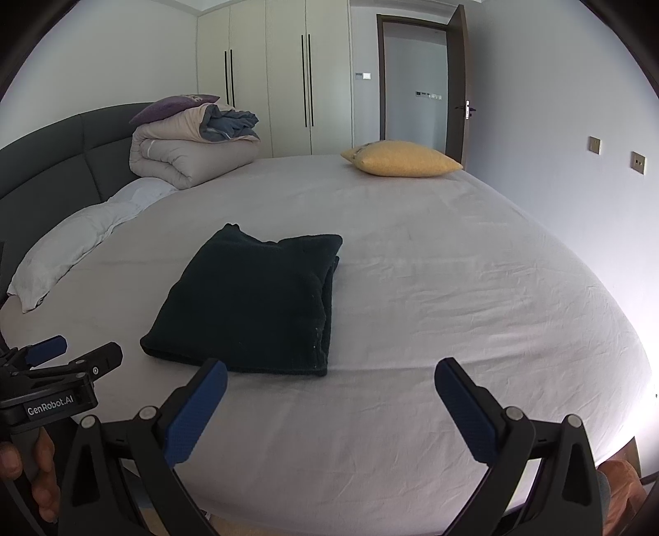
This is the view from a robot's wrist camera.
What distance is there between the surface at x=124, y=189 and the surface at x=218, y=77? 5.6 ft.
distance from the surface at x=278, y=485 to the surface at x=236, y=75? 9.1 ft.
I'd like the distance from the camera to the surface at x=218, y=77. 5.5 ft.
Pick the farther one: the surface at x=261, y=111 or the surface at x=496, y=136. The surface at x=261, y=111.
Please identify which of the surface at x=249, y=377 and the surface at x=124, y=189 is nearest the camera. The surface at x=249, y=377.
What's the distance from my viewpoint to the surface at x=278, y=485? 0.5 ft.
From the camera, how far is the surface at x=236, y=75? 5.6 ft.
